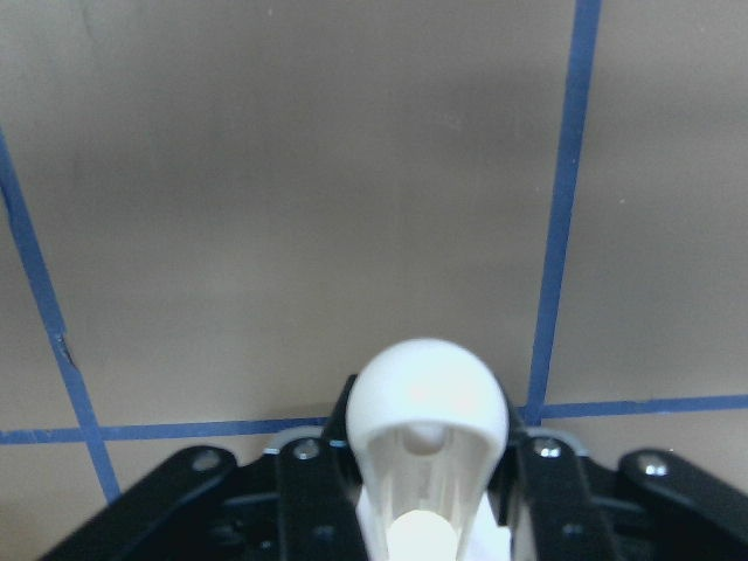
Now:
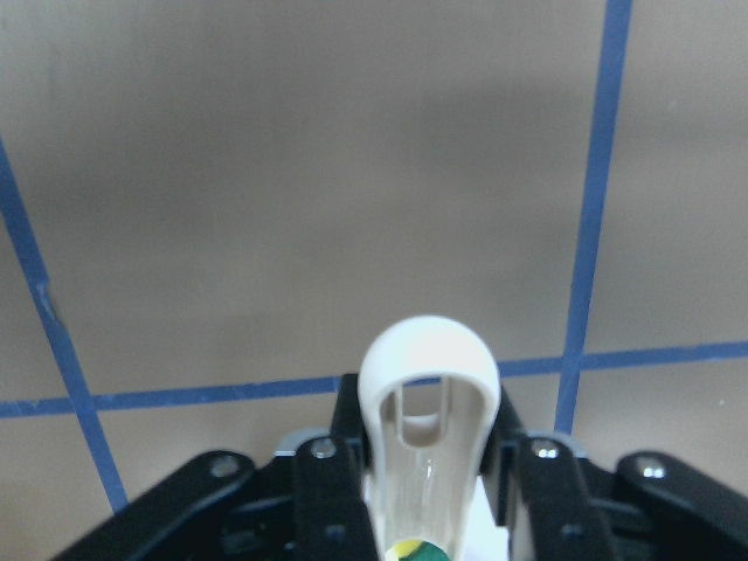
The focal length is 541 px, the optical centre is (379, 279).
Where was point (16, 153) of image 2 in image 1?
[41, 220]
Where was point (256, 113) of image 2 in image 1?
[255, 193]
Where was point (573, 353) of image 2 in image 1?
[535, 403]
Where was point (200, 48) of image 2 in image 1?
[207, 137]
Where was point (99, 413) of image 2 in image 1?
[107, 443]
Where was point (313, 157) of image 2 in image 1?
[305, 230]
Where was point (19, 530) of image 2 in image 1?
[30, 542]
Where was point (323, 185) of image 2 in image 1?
[313, 254]
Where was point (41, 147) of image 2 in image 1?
[63, 216]
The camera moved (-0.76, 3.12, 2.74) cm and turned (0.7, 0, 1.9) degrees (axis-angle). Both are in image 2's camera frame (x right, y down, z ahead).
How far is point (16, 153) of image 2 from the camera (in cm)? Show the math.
In image 1: (41, 220)
Lens distortion: small
Without the rotation = (41, 220) rotated by (-0.7, 0, -1.9) degrees = (40, 238)
Disparity in y = 238 - 153 = 85 px
Pixels from centre = 238 - 279 = -41 px
Depth = (focal length * move down - pixels from centre * move ahead) / disparity = (541 * 3.12 - (-41) * 2.74) / 85 = (1687.92 - (-112.34)) / 85 = 1800.26 / 85 = 21.2 cm
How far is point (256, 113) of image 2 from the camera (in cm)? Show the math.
In image 1: (255, 193)
Lens distortion: small
Without the rotation = (255, 193) rotated by (-0.7, 0, -1.9) degrees = (253, 204)
Disparity in y = 204 - 113 = 91 px
Pixels from centre = 204 - 279 = -75 px
Depth = (focal length * move down - pixels from centre * move ahead) / disparity = (541 * 3.12 - (-75) * 2.74) / 91 = (1687.92 - (-205.5)) / 91 = 1893.42 / 91 = 20.8 cm
